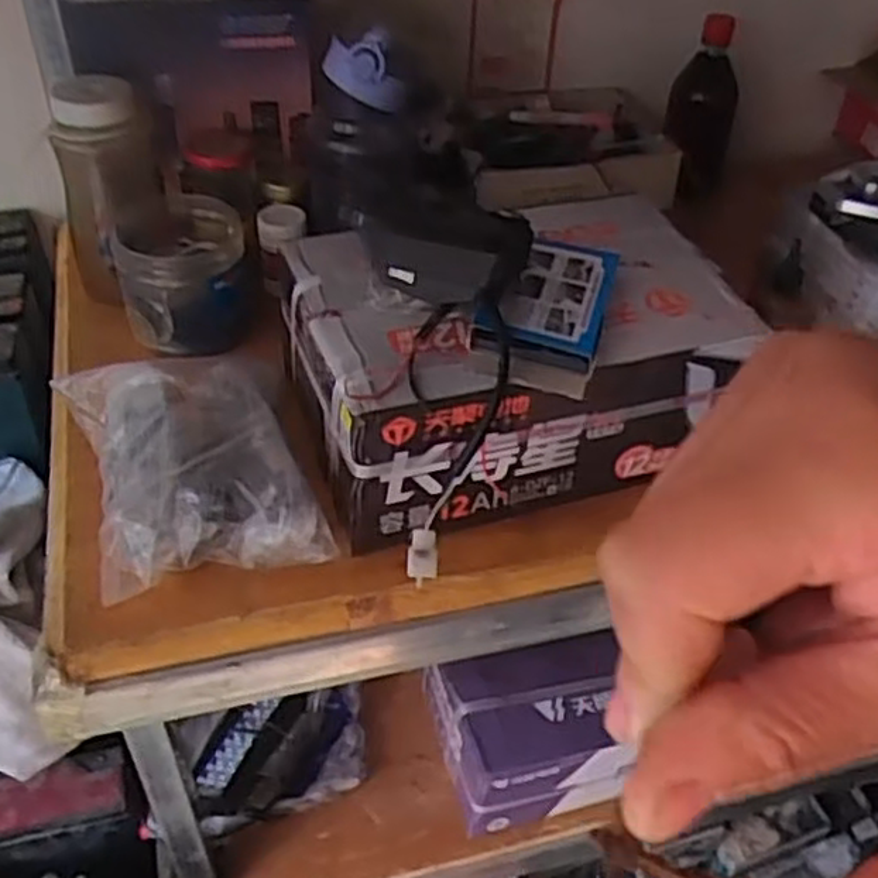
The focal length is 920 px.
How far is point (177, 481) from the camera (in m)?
0.610
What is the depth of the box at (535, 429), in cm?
69.7
